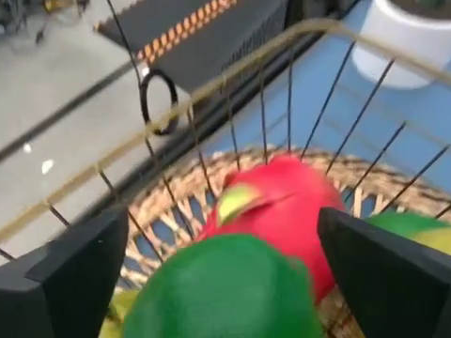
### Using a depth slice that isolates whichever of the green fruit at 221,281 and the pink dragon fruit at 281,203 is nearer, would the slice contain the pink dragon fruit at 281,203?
no

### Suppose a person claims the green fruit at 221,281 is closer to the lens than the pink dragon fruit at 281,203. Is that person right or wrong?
right

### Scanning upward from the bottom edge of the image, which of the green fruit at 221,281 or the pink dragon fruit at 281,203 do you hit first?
the green fruit

